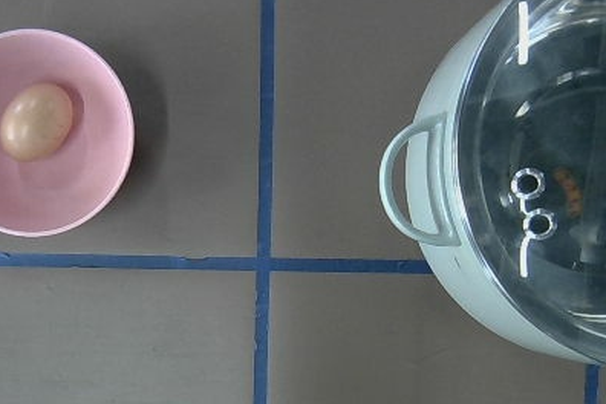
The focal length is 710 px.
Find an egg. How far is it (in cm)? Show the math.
Pixel: (37, 120)
Edges: (7, 153), (68, 92)
Apparent size = sqrt((68 - 7)**2 + (153 - 92)**2) = 86 px
Physical size ~ 6.0 cm
Depth = focal length * physical size / apparent size = 710 * 6.0 / 86 = 49.5 cm
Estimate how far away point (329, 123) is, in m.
0.507
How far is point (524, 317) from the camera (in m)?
0.339
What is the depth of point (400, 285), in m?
0.511
